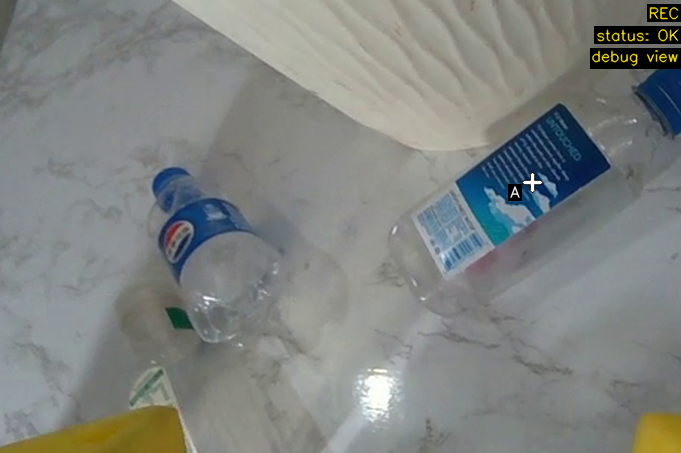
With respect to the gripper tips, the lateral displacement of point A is 5.5 centimeters right.
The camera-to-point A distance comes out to 26.3 centimeters.
